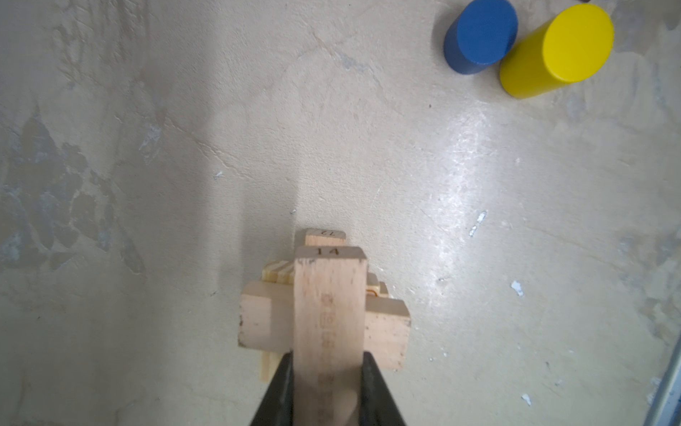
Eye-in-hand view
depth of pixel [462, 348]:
0.175 meters
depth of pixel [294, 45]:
0.137 meters
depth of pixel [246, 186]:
0.153 meters
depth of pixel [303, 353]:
0.085 meters
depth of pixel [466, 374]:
0.179 meters
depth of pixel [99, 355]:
0.178 meters
